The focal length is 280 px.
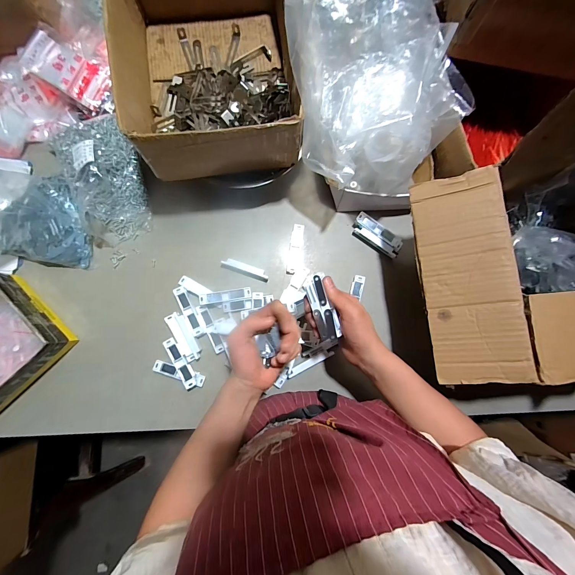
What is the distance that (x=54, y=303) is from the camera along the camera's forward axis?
0.53m

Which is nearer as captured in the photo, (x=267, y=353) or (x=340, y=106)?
(x=267, y=353)

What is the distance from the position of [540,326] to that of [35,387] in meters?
0.80

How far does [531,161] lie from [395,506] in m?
0.45

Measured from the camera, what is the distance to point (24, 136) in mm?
549

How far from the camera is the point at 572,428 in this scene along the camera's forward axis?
74.7 cm

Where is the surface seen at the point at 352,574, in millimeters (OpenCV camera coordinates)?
(41, 180, 178)

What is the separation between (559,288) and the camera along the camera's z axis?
1.363 feet

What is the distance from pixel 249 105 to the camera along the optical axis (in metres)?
0.44

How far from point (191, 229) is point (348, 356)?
37.9 cm

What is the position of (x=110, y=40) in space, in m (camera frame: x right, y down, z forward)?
(-0.239, -0.334, 0.383)

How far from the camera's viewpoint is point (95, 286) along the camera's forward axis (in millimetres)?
542

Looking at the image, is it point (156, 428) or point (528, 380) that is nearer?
point (528, 380)

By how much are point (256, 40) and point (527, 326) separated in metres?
0.63

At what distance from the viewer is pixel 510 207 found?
1.557 feet

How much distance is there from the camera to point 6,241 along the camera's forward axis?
51.5 centimetres

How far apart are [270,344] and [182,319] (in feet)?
0.70

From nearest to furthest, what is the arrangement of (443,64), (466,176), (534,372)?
1. (534,372)
2. (466,176)
3. (443,64)

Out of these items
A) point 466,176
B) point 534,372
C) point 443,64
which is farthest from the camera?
point 443,64

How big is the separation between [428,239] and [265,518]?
0.39 meters

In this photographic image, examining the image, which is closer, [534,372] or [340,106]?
[534,372]

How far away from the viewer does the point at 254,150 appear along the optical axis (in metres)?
0.43

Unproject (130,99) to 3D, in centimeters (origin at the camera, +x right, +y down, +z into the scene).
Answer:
(-22.6, -27.0, 40.7)
